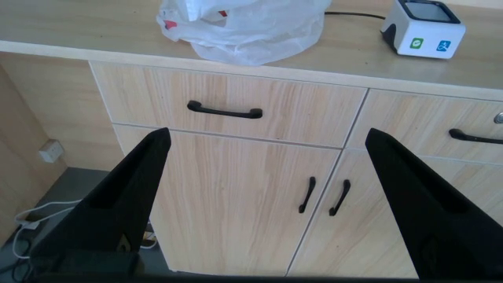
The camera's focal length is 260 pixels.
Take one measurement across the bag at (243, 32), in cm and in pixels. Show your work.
Physical size ≈ 26.2 cm
Edges: (163, 32), (321, 32)
Size in the image = 321 - 163 = 158 px
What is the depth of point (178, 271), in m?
1.003
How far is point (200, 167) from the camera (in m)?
0.574
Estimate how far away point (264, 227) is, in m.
0.728
